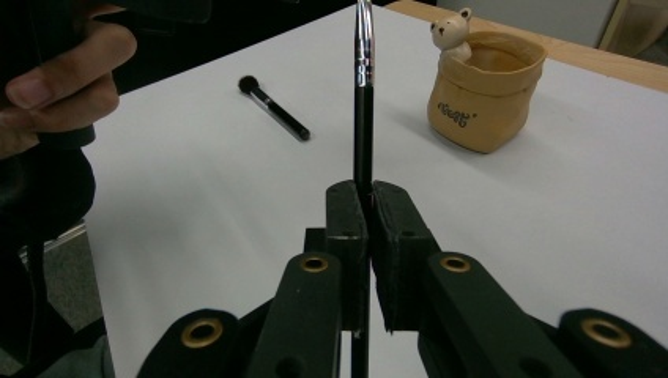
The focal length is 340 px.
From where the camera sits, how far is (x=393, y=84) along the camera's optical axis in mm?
400

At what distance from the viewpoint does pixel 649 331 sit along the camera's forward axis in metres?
0.186

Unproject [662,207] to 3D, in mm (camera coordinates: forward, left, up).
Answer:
(239, -231, -13)

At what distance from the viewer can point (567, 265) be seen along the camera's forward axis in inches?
8.60

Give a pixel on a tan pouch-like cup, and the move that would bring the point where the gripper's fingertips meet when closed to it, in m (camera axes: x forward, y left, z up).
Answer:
(486, 88), offset (0.144, -0.106, 0.082)

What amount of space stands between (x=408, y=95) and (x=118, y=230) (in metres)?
0.314

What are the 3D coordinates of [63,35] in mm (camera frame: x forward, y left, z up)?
(160, 127, 72)

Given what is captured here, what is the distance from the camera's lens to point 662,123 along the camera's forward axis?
0.296m

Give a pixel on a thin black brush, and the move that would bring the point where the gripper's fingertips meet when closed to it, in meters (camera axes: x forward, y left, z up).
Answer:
(363, 118), offset (-0.024, 0.001, 0.024)

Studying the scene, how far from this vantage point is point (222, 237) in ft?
0.894

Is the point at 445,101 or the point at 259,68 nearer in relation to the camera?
the point at 445,101

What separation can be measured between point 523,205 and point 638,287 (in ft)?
0.264

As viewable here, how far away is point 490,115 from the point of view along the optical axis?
0.272 m

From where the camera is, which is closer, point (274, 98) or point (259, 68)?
point (274, 98)

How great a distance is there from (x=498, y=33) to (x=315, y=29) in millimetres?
332

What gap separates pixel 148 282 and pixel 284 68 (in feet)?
1.057

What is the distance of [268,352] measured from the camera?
0.156ft

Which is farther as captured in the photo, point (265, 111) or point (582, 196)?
point (265, 111)

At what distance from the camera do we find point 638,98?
1.061 ft
